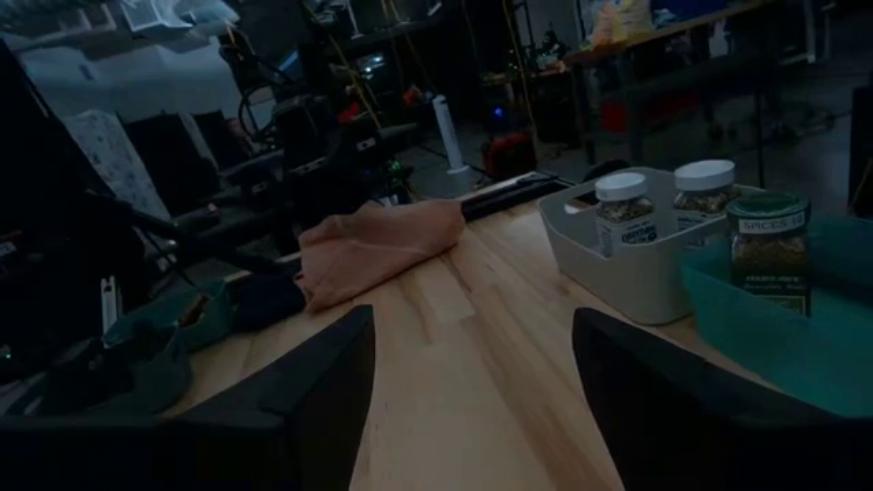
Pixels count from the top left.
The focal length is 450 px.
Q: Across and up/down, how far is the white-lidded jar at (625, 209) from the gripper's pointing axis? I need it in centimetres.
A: You'd move 15.5 cm right and 5.2 cm down.
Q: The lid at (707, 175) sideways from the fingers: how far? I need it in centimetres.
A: From here, 20.6 cm right.
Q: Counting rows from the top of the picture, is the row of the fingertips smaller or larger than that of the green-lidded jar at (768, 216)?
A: The row number is larger for the fingertips.
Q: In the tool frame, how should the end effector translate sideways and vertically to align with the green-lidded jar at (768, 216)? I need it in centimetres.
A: Shift 19.2 cm right and 2.1 cm down.
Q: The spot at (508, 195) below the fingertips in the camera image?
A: No.
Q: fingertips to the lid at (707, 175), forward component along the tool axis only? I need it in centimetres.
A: Around 26.1 cm to go.
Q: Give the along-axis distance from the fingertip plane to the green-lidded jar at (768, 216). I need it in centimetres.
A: Close to 16.6 cm.
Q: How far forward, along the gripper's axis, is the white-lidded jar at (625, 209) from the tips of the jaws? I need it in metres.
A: 0.289 m along the approach axis.
